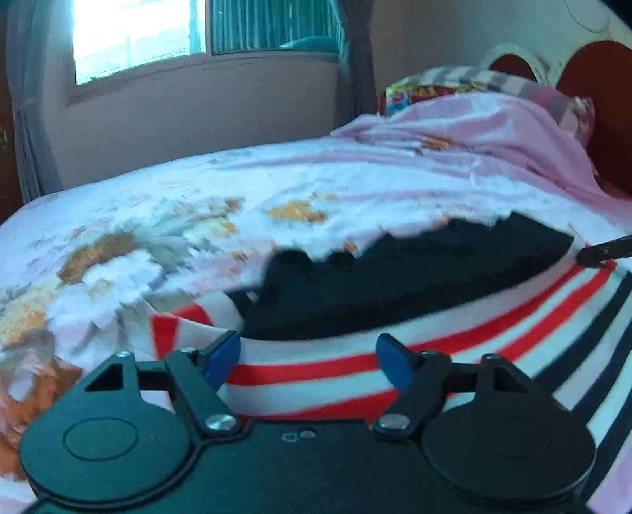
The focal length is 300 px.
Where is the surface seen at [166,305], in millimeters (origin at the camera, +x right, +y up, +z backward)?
(-112, -27, -211)

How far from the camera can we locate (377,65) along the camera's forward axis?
1411 mm

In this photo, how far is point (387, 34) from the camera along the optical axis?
4.361 ft

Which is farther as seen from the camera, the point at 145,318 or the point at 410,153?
the point at 410,153

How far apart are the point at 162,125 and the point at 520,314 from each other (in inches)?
62.82

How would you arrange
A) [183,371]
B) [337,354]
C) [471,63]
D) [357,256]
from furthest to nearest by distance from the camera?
[471,63], [357,256], [337,354], [183,371]

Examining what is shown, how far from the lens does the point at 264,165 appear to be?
58.2 centimetres

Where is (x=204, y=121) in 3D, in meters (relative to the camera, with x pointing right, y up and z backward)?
(-0.537, 0.766, -1.315)

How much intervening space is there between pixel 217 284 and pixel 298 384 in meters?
0.12

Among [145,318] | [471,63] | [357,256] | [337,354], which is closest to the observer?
[337,354]

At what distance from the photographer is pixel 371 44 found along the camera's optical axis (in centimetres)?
133.4

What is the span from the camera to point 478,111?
553 mm

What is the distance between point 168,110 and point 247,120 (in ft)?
1.40

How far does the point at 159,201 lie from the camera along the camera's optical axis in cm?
44.2

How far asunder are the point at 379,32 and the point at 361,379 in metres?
1.93

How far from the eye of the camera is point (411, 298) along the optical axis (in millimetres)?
192

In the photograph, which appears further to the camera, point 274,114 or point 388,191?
point 274,114

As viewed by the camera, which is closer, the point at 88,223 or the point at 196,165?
the point at 88,223

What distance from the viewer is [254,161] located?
60.6 centimetres

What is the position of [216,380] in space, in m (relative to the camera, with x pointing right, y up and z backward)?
(-0.038, -0.045, -0.112)

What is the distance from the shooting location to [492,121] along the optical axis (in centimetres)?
52.4

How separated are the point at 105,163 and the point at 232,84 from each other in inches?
30.69

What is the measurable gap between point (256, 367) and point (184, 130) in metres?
1.50
